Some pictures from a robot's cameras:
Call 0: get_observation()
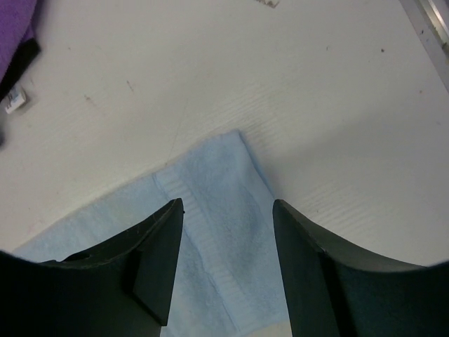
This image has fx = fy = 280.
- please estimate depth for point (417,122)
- About 21.6 cm
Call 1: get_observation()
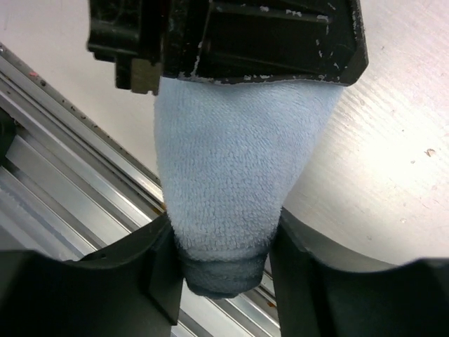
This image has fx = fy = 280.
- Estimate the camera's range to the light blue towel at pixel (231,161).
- About 10.2 cm
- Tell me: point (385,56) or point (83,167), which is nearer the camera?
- Point (385,56)
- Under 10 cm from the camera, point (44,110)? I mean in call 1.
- Nope
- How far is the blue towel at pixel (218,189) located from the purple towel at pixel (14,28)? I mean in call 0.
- About 22.6 cm
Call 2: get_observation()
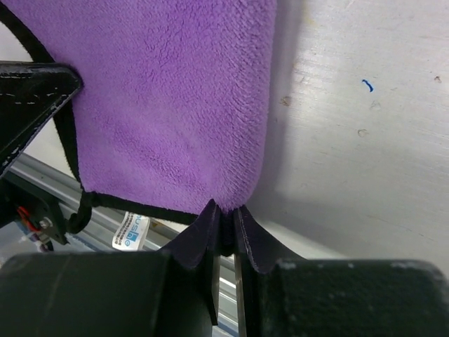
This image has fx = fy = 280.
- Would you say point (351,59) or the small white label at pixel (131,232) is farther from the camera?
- The small white label at pixel (131,232)
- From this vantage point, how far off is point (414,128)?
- About 9.5 cm
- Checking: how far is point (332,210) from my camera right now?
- About 12.8 cm
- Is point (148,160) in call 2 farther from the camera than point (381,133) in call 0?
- Nope
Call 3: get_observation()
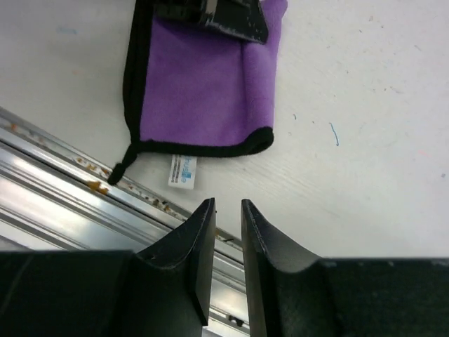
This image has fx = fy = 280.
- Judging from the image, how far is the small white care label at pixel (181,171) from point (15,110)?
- About 14.3 cm
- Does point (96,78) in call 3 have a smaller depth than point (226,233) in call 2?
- Nope
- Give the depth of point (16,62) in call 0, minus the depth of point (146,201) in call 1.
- 5.5 cm
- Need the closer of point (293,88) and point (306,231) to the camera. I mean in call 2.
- Point (293,88)
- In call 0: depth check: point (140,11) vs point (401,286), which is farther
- Point (140,11)
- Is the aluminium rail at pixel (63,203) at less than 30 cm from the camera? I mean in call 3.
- Yep
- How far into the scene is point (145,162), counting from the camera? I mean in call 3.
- About 23.8 cm
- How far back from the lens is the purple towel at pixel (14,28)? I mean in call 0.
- About 23.8 cm
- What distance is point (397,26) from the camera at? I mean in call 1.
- About 14.4 cm
